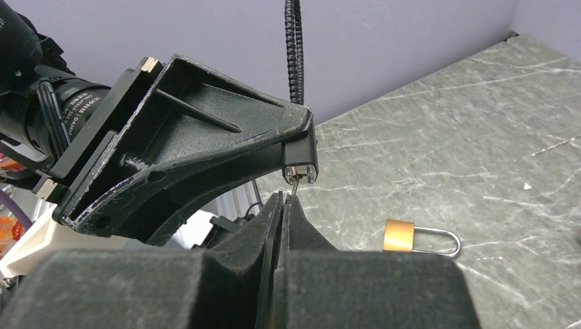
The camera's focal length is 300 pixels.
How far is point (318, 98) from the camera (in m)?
0.68
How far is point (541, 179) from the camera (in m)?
0.48
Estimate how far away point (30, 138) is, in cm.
18.2
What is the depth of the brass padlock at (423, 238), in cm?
45.2
